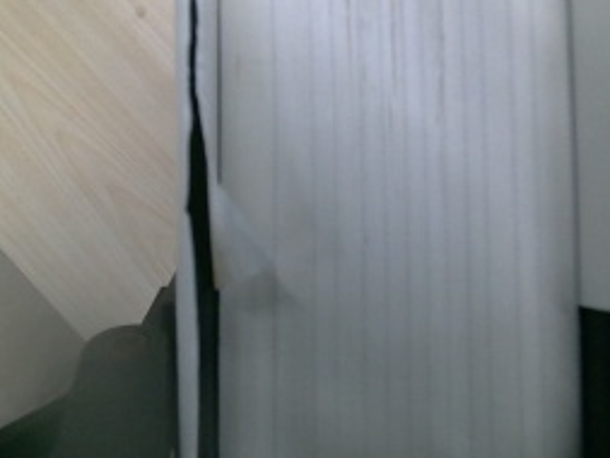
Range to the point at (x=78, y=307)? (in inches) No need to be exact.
12 in.
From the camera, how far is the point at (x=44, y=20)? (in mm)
290 mm.
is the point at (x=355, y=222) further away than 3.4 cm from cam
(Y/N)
Y.
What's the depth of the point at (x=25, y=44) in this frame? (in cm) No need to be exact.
29 cm.
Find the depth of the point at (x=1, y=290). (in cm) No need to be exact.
38 cm.
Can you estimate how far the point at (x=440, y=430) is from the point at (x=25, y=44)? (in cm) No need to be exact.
31 cm.
